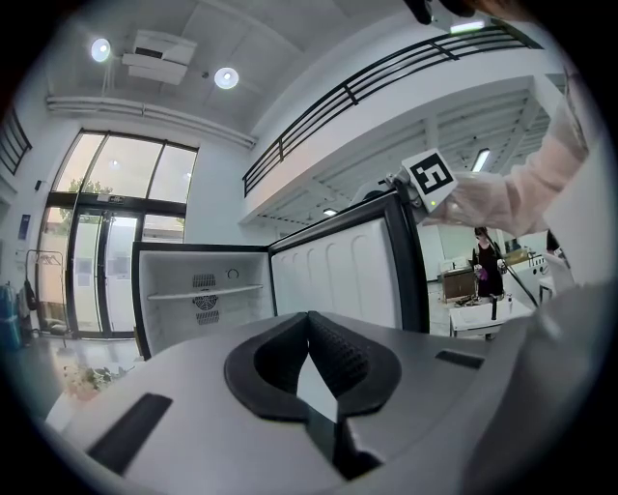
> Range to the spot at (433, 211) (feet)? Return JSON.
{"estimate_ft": 0.6}
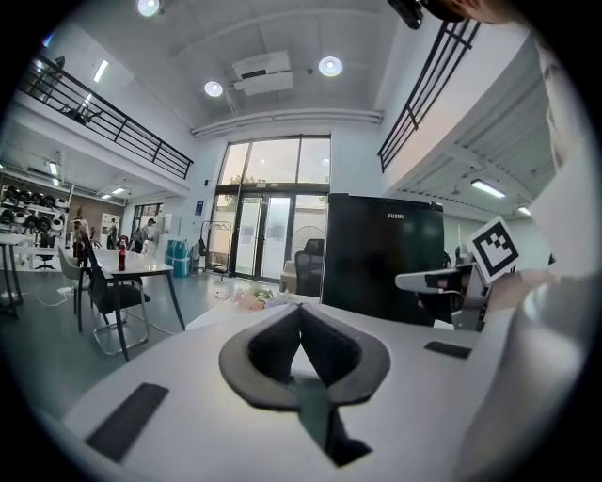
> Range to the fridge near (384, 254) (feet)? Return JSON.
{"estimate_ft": 1.3}
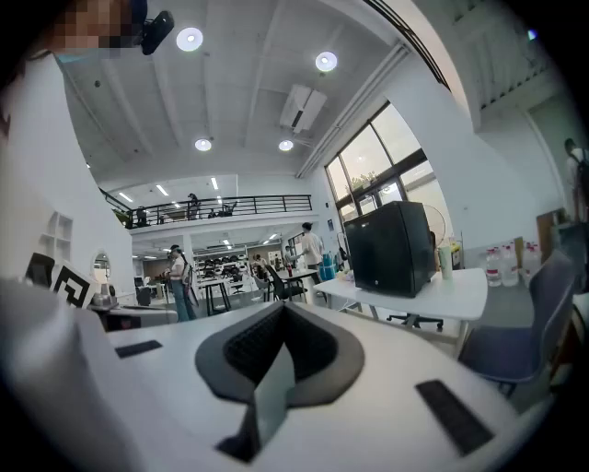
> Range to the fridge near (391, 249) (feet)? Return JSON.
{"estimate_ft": 2.0}
